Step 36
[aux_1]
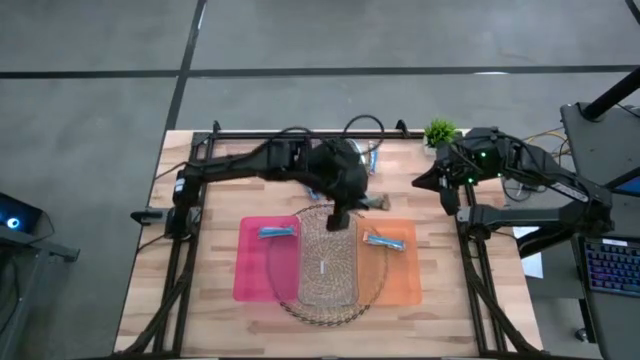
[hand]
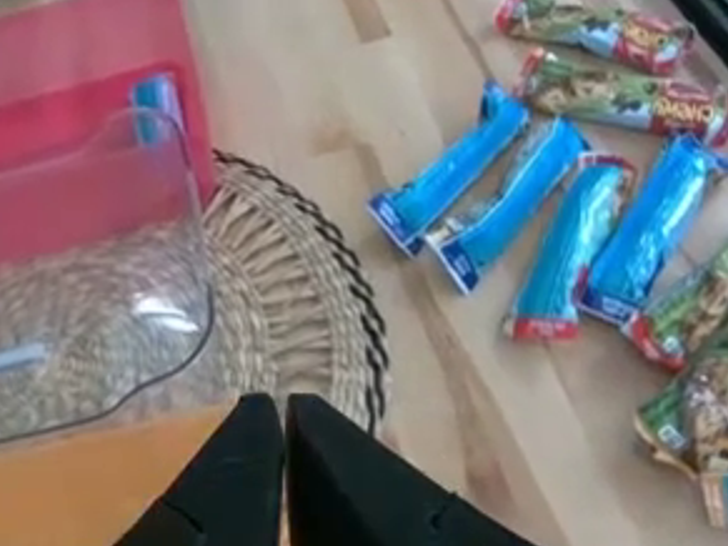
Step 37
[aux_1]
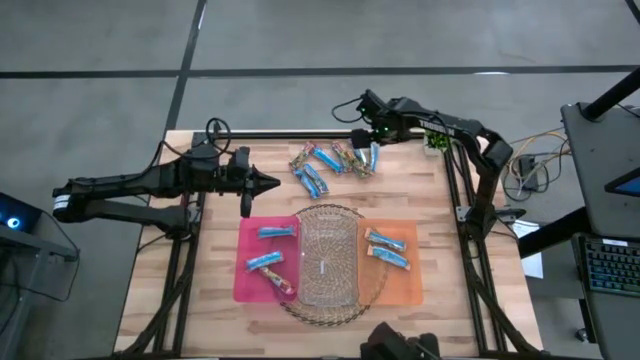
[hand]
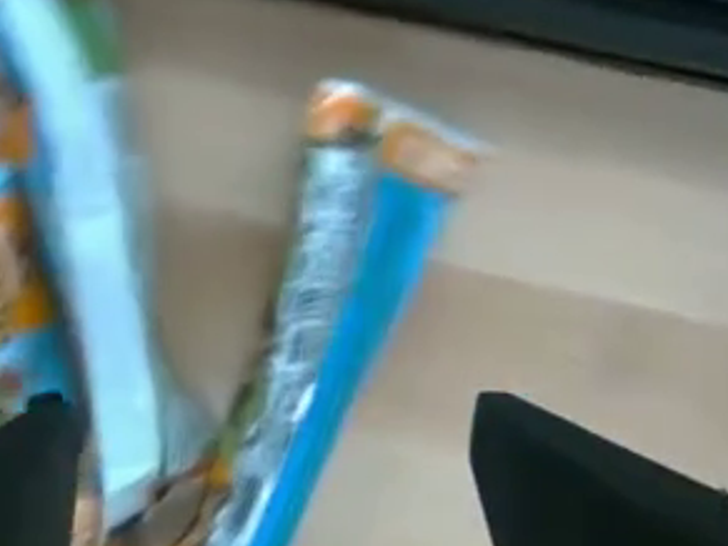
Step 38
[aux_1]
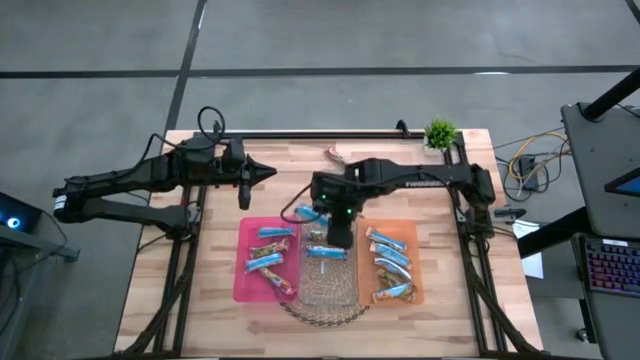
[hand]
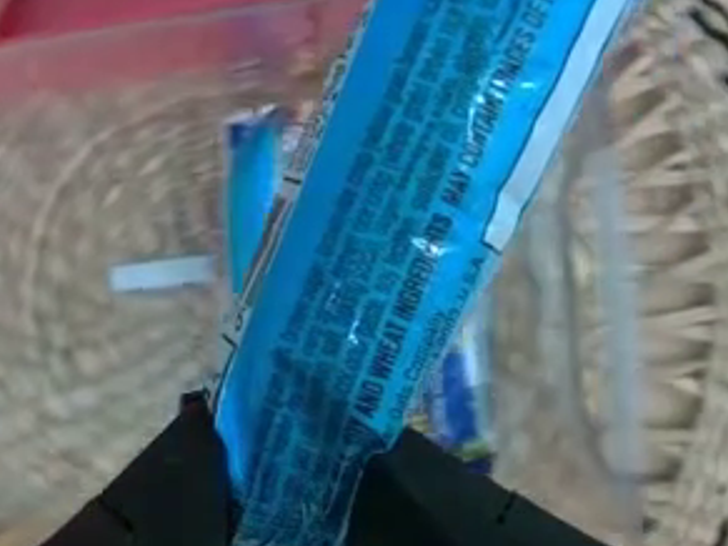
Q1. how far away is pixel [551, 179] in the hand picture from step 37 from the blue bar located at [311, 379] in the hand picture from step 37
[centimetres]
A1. 7.3 centimeters

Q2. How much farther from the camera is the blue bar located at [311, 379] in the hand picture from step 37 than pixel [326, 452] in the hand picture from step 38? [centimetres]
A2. 8.6 centimeters

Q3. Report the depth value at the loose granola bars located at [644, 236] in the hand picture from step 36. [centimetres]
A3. 46.1 centimeters

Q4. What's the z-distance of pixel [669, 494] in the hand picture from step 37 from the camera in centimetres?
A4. 8.3 centimeters

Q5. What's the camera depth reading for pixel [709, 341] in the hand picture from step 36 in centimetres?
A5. 43.1 centimeters

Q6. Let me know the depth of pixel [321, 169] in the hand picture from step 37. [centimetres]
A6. 17.7 centimeters

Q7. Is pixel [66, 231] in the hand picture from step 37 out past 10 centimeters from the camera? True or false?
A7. true

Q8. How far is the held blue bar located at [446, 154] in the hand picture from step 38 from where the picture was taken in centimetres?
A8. 8.5 centimeters

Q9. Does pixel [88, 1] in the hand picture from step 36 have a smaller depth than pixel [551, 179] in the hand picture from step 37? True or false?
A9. false

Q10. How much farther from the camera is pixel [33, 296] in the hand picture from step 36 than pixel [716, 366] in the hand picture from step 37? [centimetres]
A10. 27.1 centimeters

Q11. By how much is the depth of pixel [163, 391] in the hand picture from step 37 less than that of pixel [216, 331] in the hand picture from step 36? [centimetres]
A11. 28.2 centimeters

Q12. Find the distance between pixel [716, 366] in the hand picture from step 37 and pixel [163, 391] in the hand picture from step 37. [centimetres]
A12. 12.8 centimeters

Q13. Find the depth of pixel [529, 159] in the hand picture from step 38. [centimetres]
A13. 8.8 centimeters

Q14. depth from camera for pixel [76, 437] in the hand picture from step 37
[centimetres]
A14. 10.0 centimeters

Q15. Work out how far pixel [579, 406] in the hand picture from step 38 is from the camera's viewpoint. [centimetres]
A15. 28.8 centimeters

